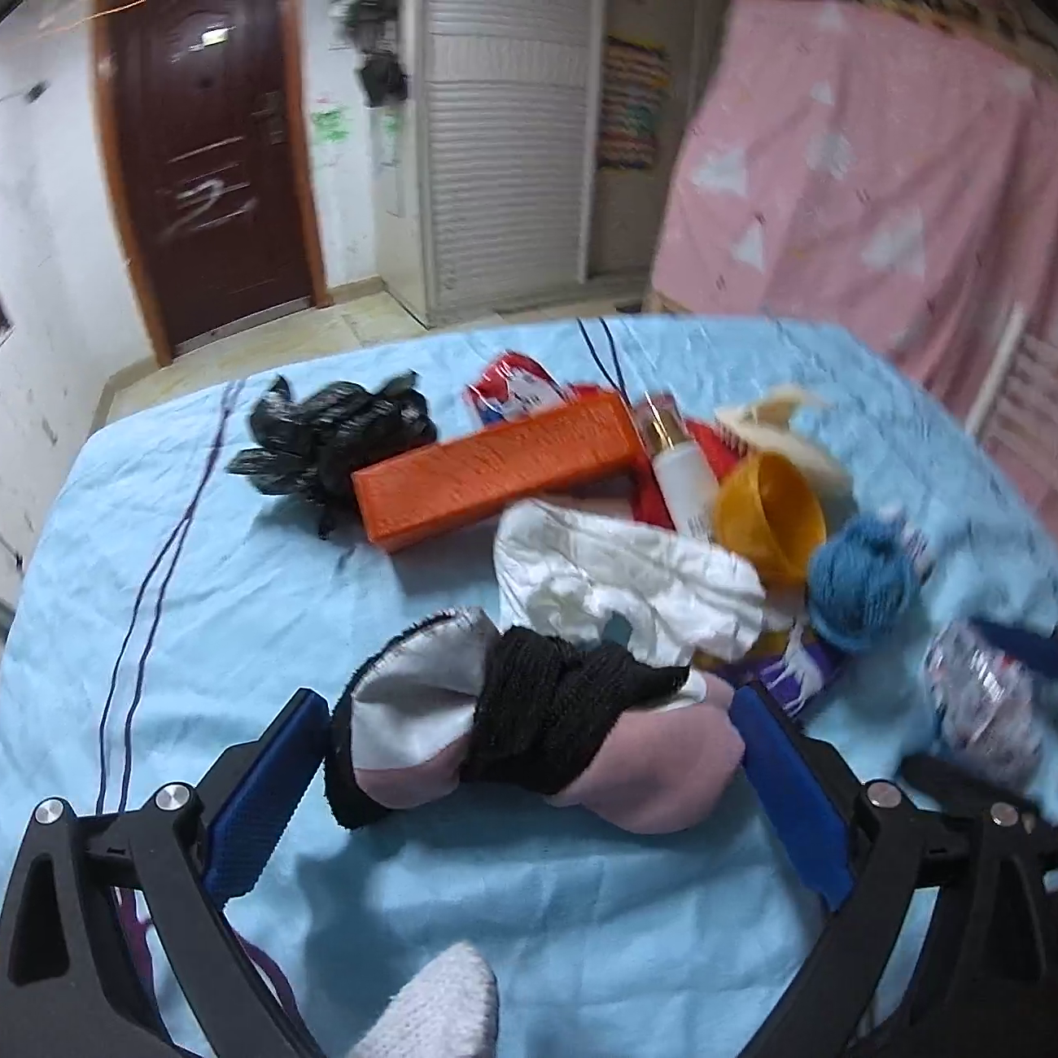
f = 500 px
Question: Jaw opening for the orange box seen at (421, 494), in centimetres?
Answer: It's about 2.5 cm across.

Question: How far is the orange cup seen at (783, 523) from me, looking through this camera, in centimetres?
Answer: It's 14.3 cm away.

Question: Report the point-to-point distance between the black plastic bag seen at (312, 442) and the orange cup seen at (783, 523). Report lengths in centimetres.
Answer: I get 15.8 cm.

Question: Quick check: how far is the orange box seen at (421, 494) from the small white bottle seen at (684, 475), in centimetres?
Answer: Somewhere around 8.4 cm.

Question: Tell me how far into the scene the black plastic bag seen at (312, 442) sits, measured from the camera. Report lengths in centimetres.
Answer: It's roughly 15.9 cm from the lens.

Question: What is the length of the orange box seen at (421, 494) at its widest or tallest, whichever is longer, in centimetres?
Answer: around 9.0 cm

Question: Depth to the orange box seen at (421, 494), please. Report lengths in centimetres.
Answer: It's 14.9 cm away.

